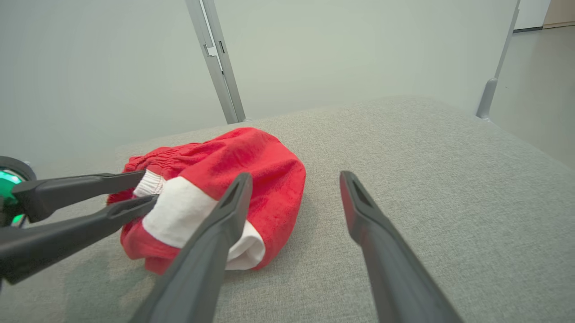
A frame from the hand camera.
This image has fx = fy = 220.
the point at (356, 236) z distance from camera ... 3.4 in.
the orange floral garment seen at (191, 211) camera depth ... Orange floral garment not visible.
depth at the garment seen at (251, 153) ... 7.3 in.
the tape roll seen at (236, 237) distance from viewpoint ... Not in the image.
